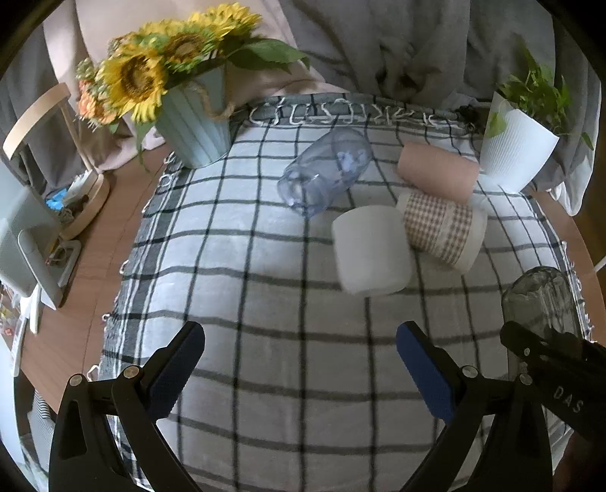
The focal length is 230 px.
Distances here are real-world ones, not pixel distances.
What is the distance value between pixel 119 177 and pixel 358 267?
55.2 centimetres

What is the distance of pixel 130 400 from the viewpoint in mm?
48

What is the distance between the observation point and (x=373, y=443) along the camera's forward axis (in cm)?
14.1

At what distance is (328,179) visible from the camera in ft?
0.757

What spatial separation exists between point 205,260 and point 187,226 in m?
0.068

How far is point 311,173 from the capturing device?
0.226m

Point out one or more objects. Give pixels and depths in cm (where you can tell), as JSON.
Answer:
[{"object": "gingham cup", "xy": [443, 227], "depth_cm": 18.5}, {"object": "bluish glass", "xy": [326, 170]}, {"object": "sunflower pot", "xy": [193, 125], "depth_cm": 27.0}, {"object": "white cup", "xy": [371, 250], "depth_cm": 17.2}, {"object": "pink cup", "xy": [436, 170], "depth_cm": 23.3}]

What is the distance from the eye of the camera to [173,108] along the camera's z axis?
230 millimetres

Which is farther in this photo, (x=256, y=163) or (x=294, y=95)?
(x=294, y=95)

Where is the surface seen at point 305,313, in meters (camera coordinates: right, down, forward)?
(0.005, 0.052, 0.209)

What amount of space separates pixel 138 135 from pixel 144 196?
0.156m

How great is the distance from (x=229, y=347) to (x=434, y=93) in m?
0.512

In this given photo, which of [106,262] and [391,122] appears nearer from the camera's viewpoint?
[106,262]

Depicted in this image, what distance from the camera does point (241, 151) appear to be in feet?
1.171

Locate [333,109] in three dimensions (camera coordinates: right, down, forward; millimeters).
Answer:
(62, -276, 370)

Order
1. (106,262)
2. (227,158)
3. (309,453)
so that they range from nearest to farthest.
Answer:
(309,453), (106,262), (227,158)

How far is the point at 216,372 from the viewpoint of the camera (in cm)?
18.4

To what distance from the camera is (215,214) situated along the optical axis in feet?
0.924
